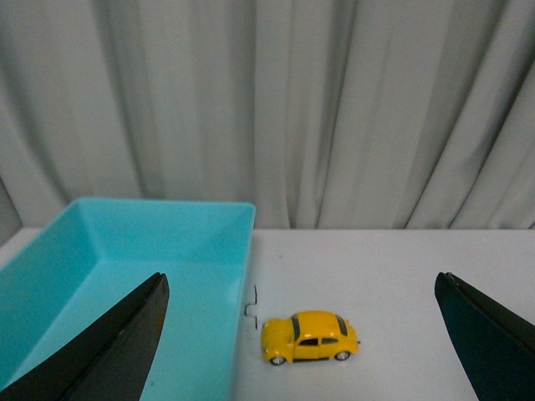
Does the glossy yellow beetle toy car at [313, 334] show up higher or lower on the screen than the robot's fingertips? In the frame, the glossy yellow beetle toy car at [313, 334] appears lower than the robot's fingertips.
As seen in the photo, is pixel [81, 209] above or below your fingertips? Pixel [81, 209] appears above the fingertips in the photo.
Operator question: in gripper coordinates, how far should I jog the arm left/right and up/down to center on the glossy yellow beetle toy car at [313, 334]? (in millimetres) To center the glossy yellow beetle toy car at [313, 334] on the tool axis, the gripper moves 39 mm to the right and 219 mm down.
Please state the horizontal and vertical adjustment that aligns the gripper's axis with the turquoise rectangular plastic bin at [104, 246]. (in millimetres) It's 242 mm to the left and 220 mm down.
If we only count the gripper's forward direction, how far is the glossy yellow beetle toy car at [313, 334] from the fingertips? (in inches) Approximately 6.1 in.
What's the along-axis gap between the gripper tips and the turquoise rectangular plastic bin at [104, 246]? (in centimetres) Close to 30.7 cm.
